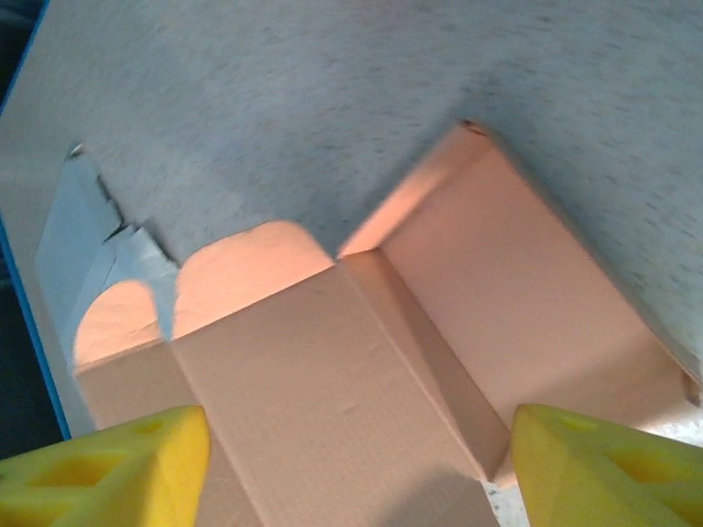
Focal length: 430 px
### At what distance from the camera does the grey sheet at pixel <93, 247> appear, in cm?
It's roughly 45.9cm from the lens.

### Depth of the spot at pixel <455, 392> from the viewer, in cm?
Around 24.4cm.

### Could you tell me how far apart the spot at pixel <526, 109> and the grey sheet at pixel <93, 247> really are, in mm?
approx 443mm

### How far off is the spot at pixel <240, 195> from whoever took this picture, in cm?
Somewhere near 35.3cm.

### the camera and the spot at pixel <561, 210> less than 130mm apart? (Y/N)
N

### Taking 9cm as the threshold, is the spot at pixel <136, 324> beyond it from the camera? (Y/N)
Y

